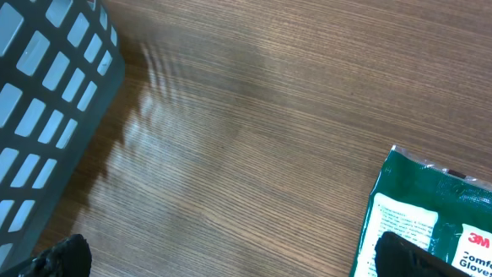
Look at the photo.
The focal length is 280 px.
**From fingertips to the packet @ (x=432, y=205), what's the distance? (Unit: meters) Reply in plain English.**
The straight-line distance between the gripper tips and the packet @ (x=432, y=205) is 0.222 m.

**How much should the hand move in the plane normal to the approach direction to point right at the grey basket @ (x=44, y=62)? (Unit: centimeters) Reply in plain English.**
To center the grey basket @ (x=44, y=62) on the tool axis, the gripper moves 12.6 cm to the left and 4.6 cm up.

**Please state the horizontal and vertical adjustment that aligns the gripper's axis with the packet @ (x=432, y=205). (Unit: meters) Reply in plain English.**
The alignment correction needed for the packet @ (x=432, y=205) in the gripper frame is 0.172 m to the right and 0.072 m down.

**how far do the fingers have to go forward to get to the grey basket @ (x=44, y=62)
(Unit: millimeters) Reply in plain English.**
The along-axis distance from the fingertips to the grey basket @ (x=44, y=62) works out to 118 mm.

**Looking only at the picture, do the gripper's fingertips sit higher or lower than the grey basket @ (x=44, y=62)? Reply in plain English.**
The gripper's fingertips are lower in the picture.

